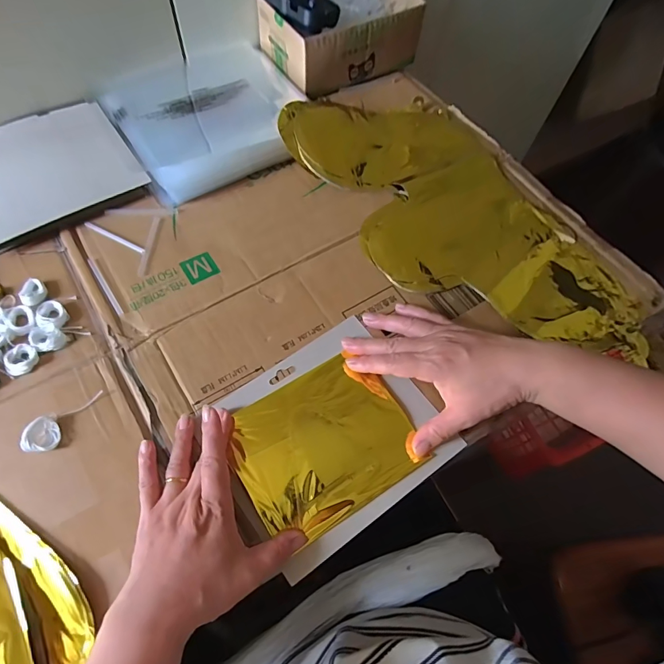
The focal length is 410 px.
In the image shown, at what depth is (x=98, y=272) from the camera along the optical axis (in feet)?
1.416

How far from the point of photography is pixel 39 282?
415mm

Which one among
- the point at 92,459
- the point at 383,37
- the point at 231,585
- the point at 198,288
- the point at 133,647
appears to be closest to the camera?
the point at 133,647

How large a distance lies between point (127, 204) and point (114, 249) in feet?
0.210

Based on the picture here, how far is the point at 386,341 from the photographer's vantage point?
0.385 meters

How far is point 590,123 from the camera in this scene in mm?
1364

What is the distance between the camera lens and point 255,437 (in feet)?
1.145

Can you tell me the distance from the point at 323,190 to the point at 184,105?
217 mm

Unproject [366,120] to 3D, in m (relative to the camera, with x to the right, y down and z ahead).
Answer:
(0.040, -0.261, 0.550)

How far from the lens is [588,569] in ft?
2.090

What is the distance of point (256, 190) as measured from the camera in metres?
0.506

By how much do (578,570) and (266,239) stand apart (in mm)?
697

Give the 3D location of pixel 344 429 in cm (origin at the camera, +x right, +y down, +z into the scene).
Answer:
(1.0, 8.9, 35.9)

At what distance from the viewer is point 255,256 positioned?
0.451 meters

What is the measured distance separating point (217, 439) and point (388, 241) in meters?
0.290

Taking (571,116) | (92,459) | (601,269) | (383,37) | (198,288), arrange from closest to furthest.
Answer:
(92,459) < (198,288) < (601,269) < (383,37) < (571,116)

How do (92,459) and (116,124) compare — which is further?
(116,124)

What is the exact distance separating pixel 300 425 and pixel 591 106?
1471mm

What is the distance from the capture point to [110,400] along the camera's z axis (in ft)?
1.179

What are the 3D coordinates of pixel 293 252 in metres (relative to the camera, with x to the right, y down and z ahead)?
(-0.044, -0.084, 0.458)

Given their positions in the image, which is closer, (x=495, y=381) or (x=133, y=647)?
(x=133, y=647)

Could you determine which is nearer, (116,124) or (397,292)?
(397,292)

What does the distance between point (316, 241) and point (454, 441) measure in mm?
256
